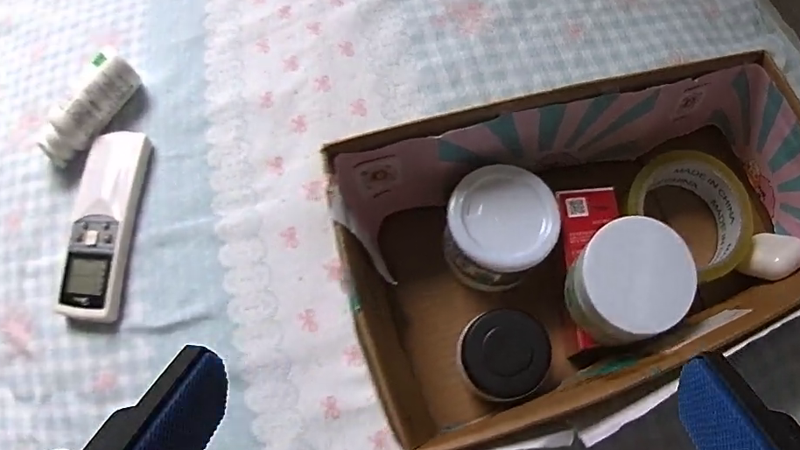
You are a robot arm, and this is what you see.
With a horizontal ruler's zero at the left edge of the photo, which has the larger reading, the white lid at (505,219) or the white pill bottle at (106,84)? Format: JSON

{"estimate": "the white lid"}

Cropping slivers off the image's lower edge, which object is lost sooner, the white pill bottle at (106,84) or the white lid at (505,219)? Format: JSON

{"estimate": "the white lid"}

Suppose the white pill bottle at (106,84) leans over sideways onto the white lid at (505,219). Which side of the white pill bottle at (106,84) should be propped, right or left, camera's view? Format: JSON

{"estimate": "right"}

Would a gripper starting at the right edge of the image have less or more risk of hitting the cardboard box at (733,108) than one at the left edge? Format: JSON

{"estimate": "more"}

